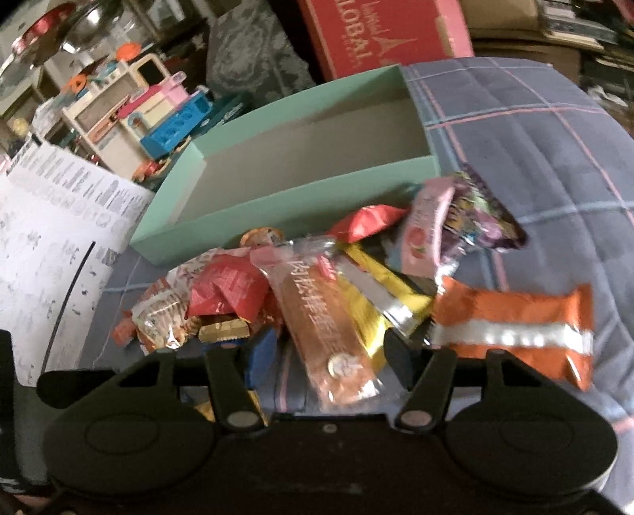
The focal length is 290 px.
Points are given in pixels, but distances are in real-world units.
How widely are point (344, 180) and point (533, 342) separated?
18.0 centimetres

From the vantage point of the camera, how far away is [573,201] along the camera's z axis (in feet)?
0.61

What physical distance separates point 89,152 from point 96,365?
0.77 metres

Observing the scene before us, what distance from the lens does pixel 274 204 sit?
0.26m

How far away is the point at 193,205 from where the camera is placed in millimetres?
423

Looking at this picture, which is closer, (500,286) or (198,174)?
(500,286)

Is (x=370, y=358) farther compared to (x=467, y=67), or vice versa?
(x=467, y=67)

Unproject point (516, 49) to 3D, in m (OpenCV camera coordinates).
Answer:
(0.426, -0.481, 0.430)

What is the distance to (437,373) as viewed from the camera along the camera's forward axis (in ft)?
0.24

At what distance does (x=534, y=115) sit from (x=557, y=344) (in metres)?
0.29

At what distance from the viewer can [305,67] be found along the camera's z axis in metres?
0.81

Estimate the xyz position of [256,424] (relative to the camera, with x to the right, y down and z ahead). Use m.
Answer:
(-0.015, 0.034, 0.053)

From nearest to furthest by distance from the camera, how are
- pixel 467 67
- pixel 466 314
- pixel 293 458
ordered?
pixel 293 458, pixel 466 314, pixel 467 67

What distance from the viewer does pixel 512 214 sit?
0.21 metres

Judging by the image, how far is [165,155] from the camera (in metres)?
0.82

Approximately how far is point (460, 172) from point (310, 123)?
29.4 centimetres

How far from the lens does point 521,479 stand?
0.105 ft

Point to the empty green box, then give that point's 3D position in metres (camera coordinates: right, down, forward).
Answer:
(285, 198), at (-0.037, -0.055, 0.252)

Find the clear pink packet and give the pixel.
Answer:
(321, 317)
